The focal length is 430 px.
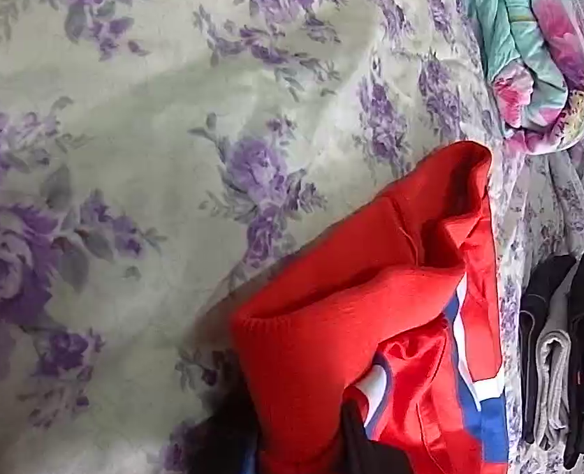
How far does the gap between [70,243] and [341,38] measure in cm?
14.8

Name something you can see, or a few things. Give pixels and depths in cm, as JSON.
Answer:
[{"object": "ribbed red cuff", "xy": [306, 350], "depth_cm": 10.8}, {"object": "rolled teal floral blanket", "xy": [515, 8], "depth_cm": 34.7}, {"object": "purple-rose quilt", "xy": [26, 127], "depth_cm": 8.0}]

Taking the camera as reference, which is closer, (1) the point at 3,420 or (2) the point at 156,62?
(1) the point at 3,420

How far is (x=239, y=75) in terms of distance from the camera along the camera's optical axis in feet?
0.423

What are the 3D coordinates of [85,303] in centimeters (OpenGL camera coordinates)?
(-4.3, -1.3, -8.2)

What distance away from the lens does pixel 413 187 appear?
0.200m

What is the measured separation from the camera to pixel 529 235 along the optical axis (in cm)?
52.3

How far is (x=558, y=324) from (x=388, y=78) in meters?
0.409

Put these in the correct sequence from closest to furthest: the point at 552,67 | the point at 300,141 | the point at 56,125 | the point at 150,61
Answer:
the point at 56,125 < the point at 150,61 < the point at 300,141 < the point at 552,67

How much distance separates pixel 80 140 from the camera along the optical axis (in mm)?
90

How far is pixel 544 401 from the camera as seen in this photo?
480mm

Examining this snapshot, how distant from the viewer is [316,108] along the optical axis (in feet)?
0.485

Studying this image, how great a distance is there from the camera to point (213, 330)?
0.110 m

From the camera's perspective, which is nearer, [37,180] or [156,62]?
[37,180]

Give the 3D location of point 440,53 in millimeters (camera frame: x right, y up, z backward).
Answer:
(106, 138, -281)

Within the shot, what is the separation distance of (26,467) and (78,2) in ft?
0.361

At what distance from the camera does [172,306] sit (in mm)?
99

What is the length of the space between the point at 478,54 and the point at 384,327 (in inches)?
13.60
